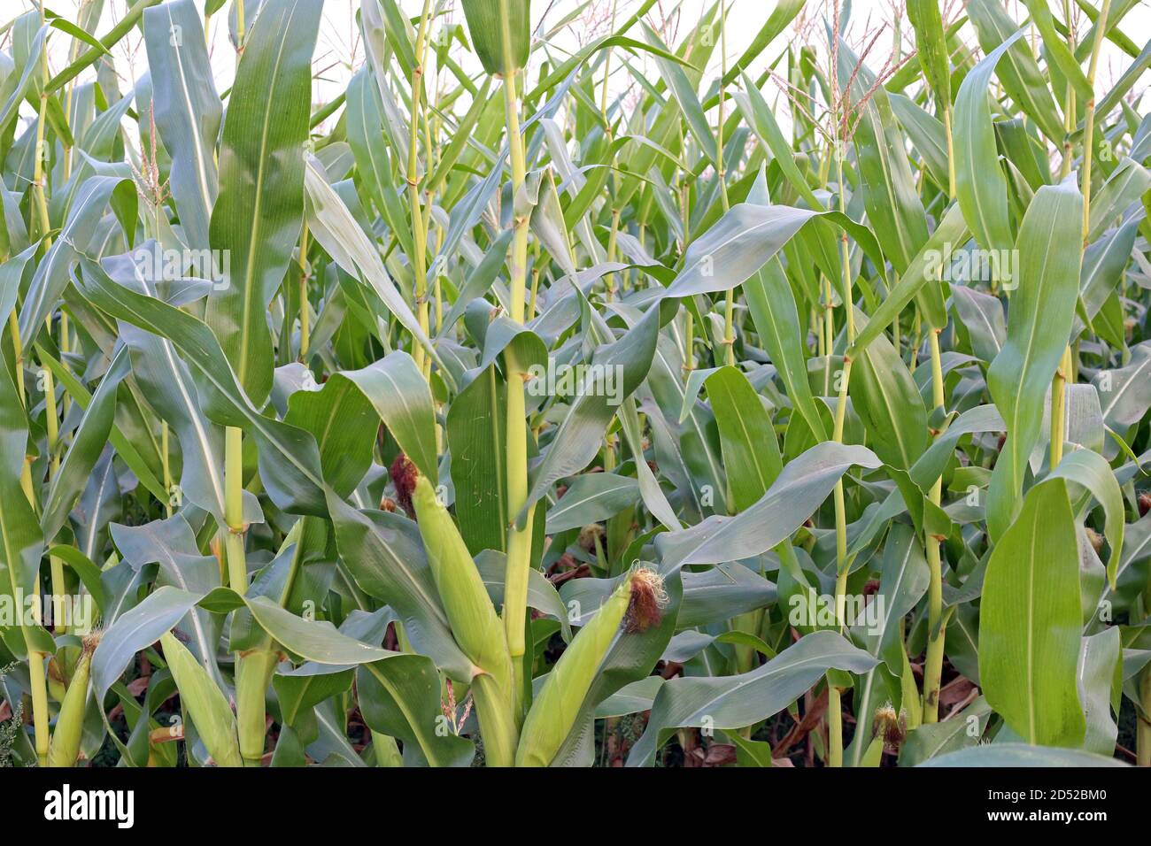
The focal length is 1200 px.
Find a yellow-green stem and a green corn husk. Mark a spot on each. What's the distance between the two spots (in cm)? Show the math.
Yellow-green stem: at (517, 395), depth ≈ 116.9 cm
Green corn husk: at (470, 623), depth ≈ 113.2 cm
Gap in the image plane ≈ 22.0 cm
Depth gap = 116.9 - 113.2 = 3.7 cm
Straight-line distance = √(gap in the image plane² + depth gap²) = √(22.0² + 3.7²) = 22.3 cm
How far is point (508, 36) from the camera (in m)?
1.167
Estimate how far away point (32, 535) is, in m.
1.303
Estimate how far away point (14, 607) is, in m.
1.294
